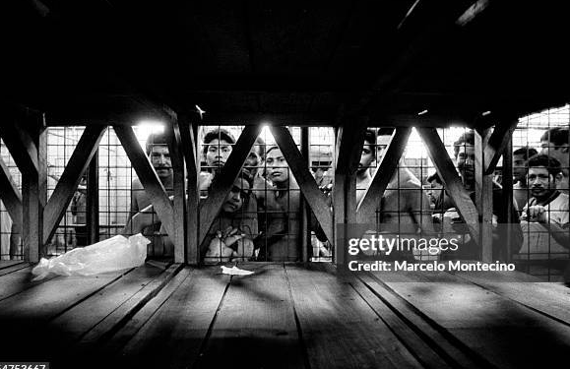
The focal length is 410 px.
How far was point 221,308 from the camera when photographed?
2.84 m

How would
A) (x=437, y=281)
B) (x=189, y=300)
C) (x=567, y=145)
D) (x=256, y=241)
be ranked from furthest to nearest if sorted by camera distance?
(x=567, y=145), (x=256, y=241), (x=437, y=281), (x=189, y=300)

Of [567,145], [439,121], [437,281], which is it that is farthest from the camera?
[567,145]

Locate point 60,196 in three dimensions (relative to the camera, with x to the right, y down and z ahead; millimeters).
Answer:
(-2402, 127, 4376)

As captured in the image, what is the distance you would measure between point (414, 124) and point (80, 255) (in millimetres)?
3691

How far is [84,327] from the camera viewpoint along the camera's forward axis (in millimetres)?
2386

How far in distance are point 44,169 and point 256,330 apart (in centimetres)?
334

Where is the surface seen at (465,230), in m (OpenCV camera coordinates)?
(2.13, 0.55, 4.85)

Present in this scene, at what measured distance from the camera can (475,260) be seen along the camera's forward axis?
4506mm

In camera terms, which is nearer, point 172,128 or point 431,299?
point 431,299

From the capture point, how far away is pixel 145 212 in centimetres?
536

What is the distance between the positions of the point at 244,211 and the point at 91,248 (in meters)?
1.94

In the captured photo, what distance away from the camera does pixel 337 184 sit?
4.30 metres

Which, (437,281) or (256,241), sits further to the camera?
(256,241)

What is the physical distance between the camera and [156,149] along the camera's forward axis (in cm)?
589

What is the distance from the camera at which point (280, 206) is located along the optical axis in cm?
547

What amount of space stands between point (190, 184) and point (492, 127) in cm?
333

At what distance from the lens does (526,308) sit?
287 centimetres

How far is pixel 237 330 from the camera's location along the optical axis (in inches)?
94.6

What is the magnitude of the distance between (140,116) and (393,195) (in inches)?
134

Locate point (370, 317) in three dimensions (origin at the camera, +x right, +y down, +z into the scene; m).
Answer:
(0.56, 0.87, 2.67)

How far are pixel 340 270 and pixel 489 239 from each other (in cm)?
171

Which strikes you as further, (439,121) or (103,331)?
(439,121)
